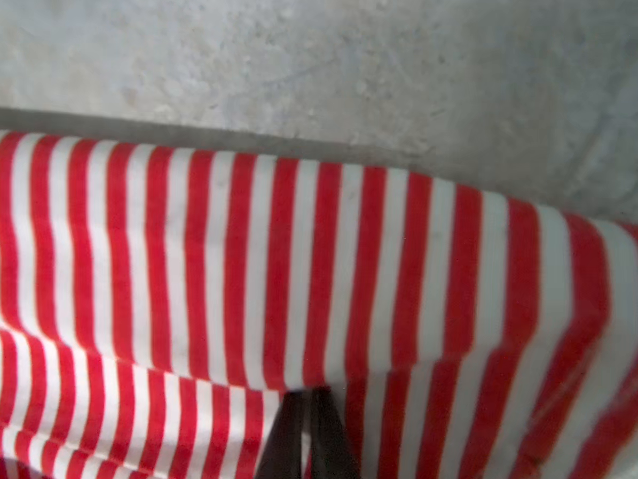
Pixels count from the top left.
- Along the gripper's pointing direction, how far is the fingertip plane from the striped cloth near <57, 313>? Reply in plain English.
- Roughly 0.9cm.
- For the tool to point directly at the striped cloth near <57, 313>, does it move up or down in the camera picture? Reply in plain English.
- Up, in the camera frame.
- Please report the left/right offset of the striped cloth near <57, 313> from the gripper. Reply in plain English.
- Roughly 6.2cm left for the striped cloth near <57, 313>.
